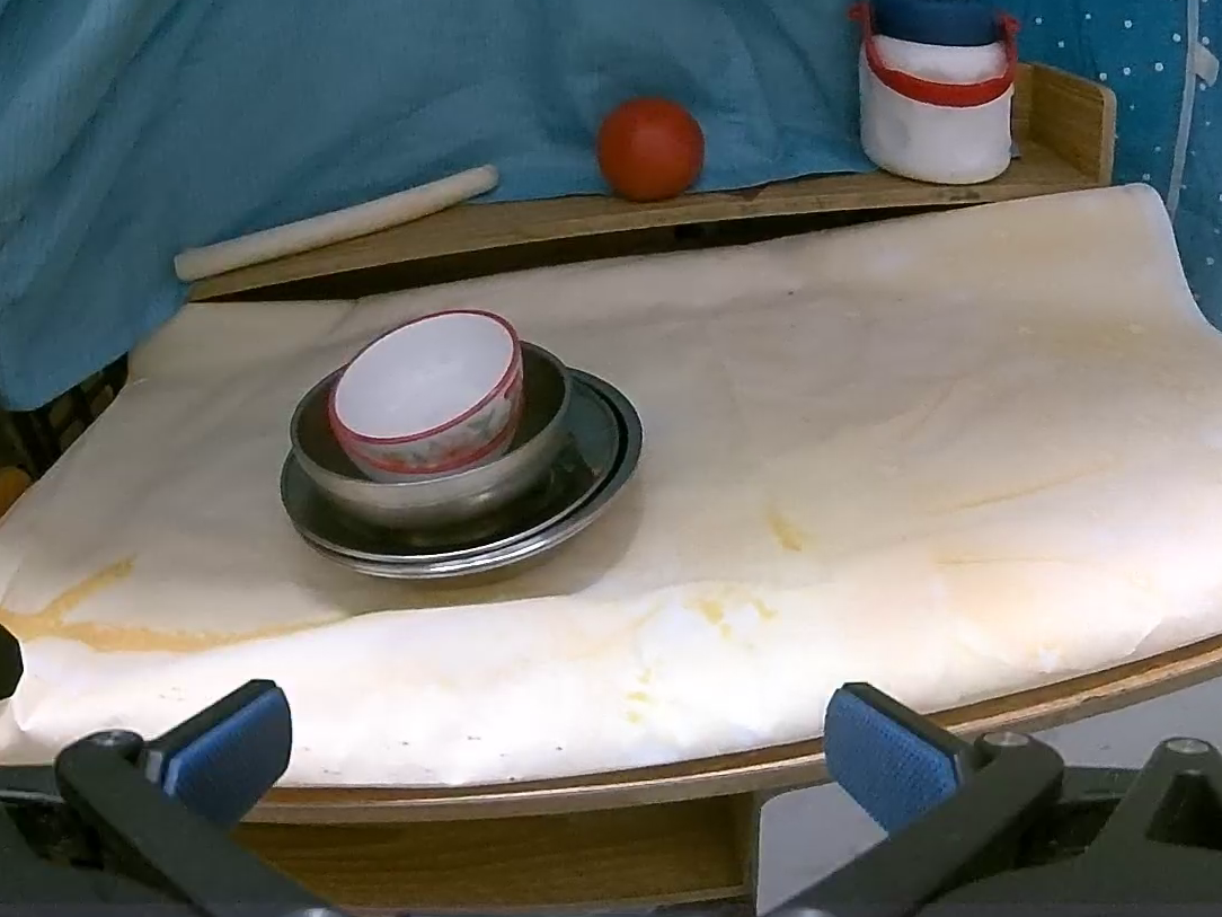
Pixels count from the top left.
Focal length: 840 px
> Suppose a camera move to centre the blue lid is too small. Which side of centre will the blue lid still be on, right or left?
Right
> If a laser dot intended for the red ball fell on the white roll, would the dot be off to the left or right of where it should be?
Left
> Suppose the image is rotated so its left edge becomes the top edge. Would the blue lid be below or above the white roll?
Below
